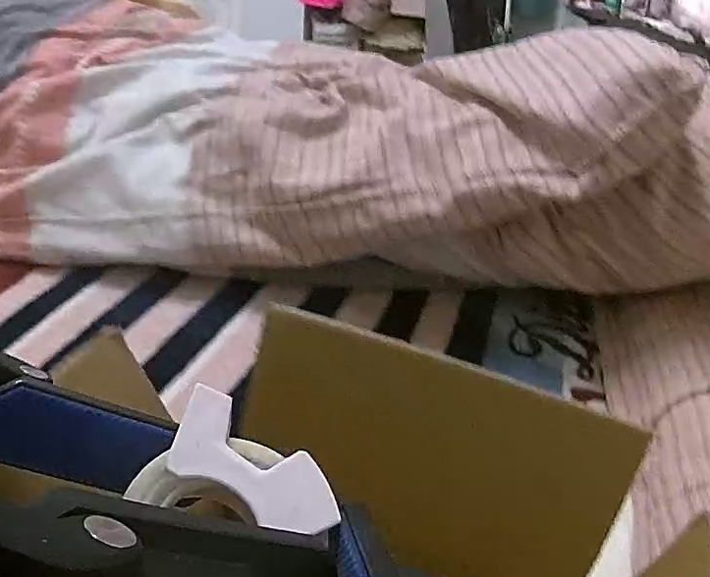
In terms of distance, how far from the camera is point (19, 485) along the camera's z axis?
0.439ft

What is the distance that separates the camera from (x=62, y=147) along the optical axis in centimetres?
52.2

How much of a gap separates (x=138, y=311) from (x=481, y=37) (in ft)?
5.94

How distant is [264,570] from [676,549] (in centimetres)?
11.7

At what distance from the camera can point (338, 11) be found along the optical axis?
2462 millimetres

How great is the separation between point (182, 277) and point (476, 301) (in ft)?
0.89

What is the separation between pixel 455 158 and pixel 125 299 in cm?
29.5

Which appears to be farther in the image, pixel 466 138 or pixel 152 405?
pixel 466 138

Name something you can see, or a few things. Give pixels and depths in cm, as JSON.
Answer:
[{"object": "open cardboard box", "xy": [444, 460], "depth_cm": 18.0}, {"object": "tape dispenser", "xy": [234, 479], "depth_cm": 10.5}]

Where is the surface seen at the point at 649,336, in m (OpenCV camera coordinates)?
(0.240, 0.030, 0.446)

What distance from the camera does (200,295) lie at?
511 mm

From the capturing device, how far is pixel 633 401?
1.350 ft

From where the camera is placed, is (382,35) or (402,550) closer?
(402,550)

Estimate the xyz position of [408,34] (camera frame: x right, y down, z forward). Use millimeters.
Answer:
(272, -1096, 2469)

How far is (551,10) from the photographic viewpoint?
7.990ft

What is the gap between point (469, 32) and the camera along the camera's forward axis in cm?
185.1

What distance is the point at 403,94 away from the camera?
0.50m

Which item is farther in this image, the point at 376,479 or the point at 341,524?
the point at 376,479
